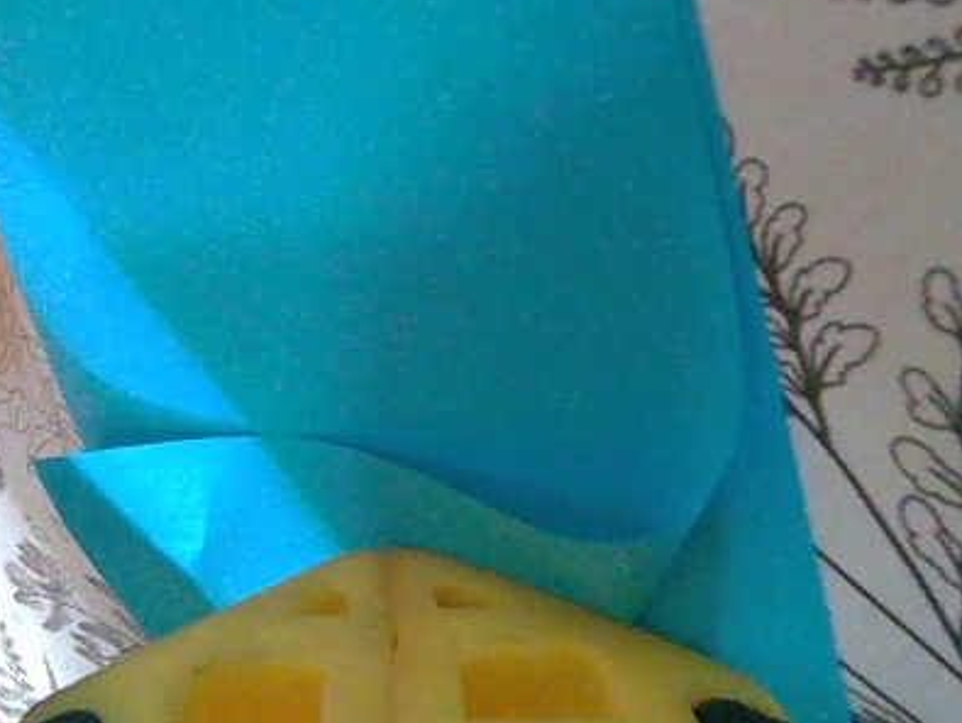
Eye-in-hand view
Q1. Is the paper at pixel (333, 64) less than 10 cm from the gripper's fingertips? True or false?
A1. True

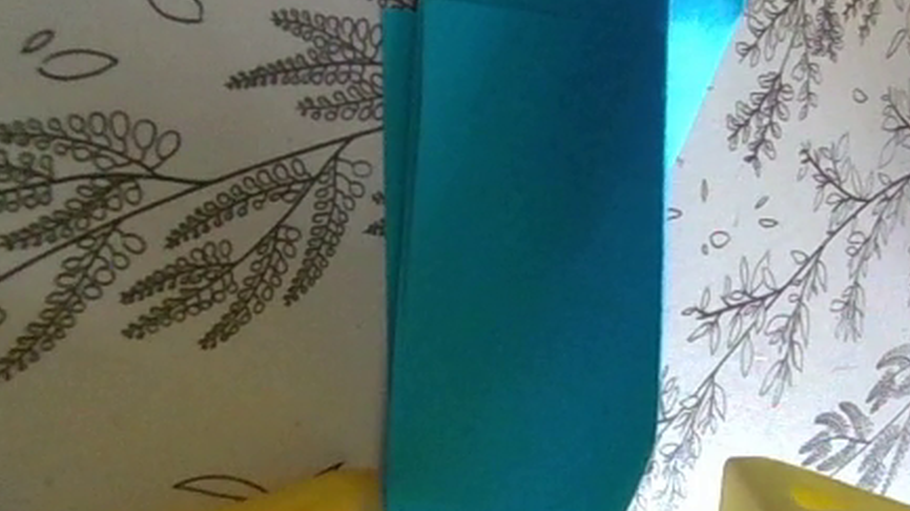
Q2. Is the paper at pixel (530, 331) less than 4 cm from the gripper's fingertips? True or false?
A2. True

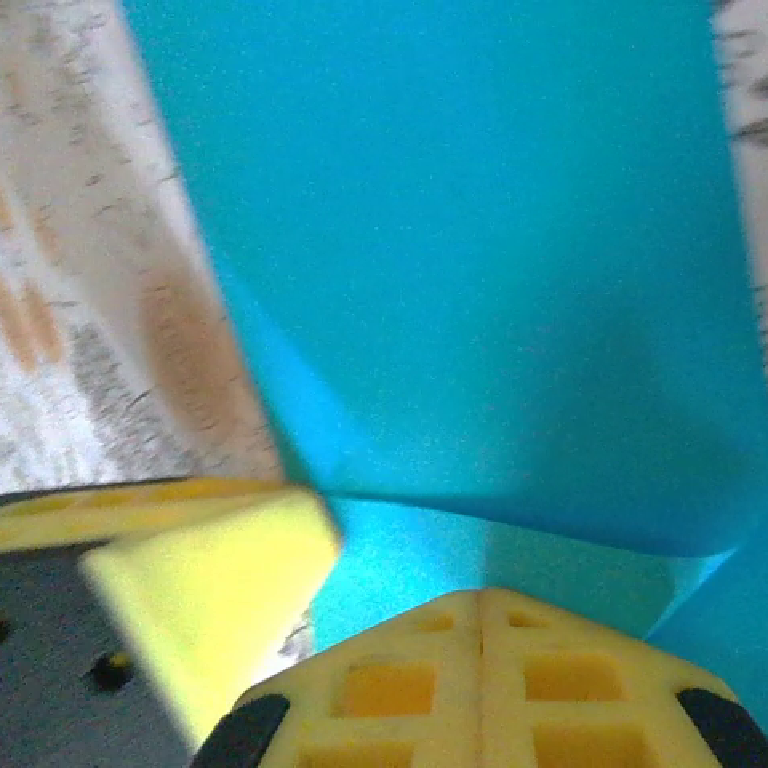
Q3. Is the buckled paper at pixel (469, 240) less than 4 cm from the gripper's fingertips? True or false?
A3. False

